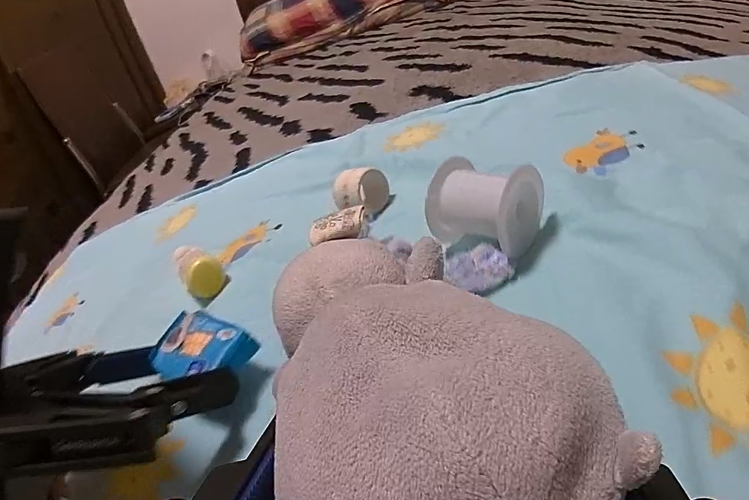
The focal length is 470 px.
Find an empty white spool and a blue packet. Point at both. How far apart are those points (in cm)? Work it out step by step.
Empty white spool: at (487, 203), depth ≈ 21.7 cm
Blue packet: at (204, 347), depth ≈ 22.5 cm
Difference across the image ≈ 16.4 cm
Depth difference = 22.5 − 21.7 = 0.8 cm
Distance = √(difference across the image² + depth difference²) = √(16.4² + 0.8²) = 16.4 cm
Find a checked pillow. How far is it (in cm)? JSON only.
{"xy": [340, 4], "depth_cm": 118.3}
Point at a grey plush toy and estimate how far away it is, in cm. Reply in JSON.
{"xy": [438, 449], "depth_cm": 7.2}
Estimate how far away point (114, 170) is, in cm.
131.4
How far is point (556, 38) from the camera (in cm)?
58.0
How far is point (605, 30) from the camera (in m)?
0.583
